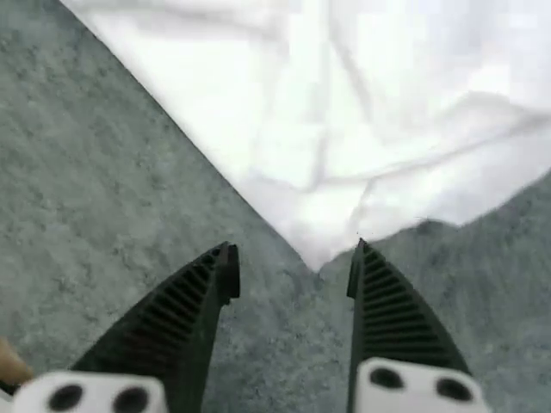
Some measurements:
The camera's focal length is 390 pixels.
The spot at pixel (148, 383) appears at a camera distance of 7.3 centimetres.
The spot at pixel (261, 387) appears at a camera distance of 23.3 centimetres.
The spot at pixel (114, 372) appears at a camera distance of 7.9 centimetres.
The spot at pixel (413, 100) appears at a camera distance of 15.7 centimetres.
The spot at pixel (256, 22) appears at a camera distance of 14.5 centimetres.
